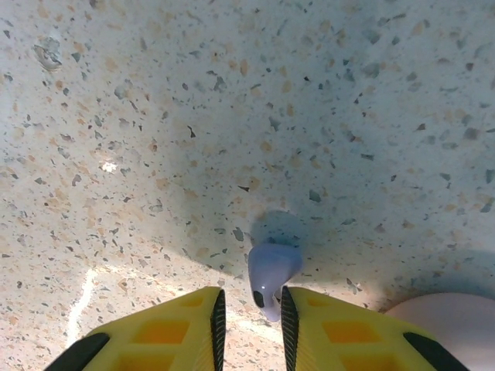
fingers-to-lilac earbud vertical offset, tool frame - Up: 14 mm.
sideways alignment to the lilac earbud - Right: 6 mm.
